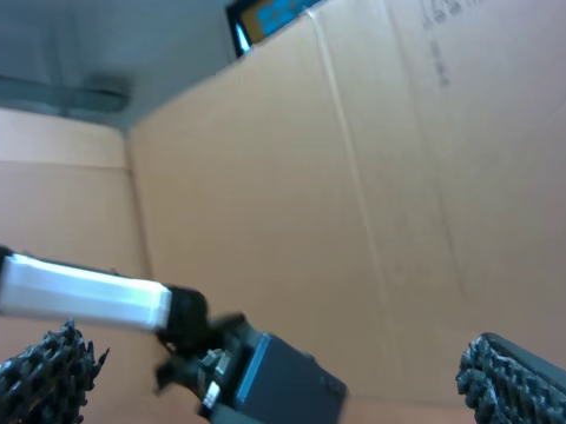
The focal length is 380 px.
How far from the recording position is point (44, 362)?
76 millimetres

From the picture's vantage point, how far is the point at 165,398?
0.998 metres

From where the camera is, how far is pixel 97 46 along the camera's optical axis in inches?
122.58

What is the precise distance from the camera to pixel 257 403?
0.367 metres

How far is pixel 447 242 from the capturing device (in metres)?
0.616

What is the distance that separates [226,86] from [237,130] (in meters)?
0.106

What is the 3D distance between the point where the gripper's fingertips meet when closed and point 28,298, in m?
0.378

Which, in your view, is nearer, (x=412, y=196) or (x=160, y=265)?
(x=412, y=196)

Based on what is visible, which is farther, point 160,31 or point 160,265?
point 160,31

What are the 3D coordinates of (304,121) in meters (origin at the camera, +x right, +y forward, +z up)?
(0.044, 0.760, 0.179)

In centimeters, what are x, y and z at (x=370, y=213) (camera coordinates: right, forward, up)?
(15.9, 69.0, -0.3)

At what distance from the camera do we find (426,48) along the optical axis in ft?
2.020

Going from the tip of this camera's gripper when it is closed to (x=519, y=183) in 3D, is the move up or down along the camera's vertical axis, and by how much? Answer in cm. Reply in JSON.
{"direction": "up", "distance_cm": 7.7}

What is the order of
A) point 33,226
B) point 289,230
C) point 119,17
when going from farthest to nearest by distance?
point 119,17, point 33,226, point 289,230

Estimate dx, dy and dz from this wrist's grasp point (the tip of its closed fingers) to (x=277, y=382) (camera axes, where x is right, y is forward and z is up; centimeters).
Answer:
(-0.6, 28.9, -13.7)

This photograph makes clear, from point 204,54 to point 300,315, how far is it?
2.228 m

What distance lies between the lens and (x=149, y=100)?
2.844m

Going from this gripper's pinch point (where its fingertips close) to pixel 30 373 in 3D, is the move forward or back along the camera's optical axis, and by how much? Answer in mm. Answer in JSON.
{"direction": "back", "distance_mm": 23}

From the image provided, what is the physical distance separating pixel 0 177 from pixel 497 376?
3.665ft

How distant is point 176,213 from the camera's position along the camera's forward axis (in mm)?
1011

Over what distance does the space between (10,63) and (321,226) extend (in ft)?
10.625

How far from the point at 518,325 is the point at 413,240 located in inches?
7.74

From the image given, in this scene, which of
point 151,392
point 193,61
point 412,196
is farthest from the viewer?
point 193,61

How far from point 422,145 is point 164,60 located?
255.2 centimetres

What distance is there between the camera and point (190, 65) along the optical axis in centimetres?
261.0

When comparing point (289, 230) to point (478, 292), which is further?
point (289, 230)

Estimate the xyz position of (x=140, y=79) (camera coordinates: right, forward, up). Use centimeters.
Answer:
(-106.4, 287.1, 99.5)
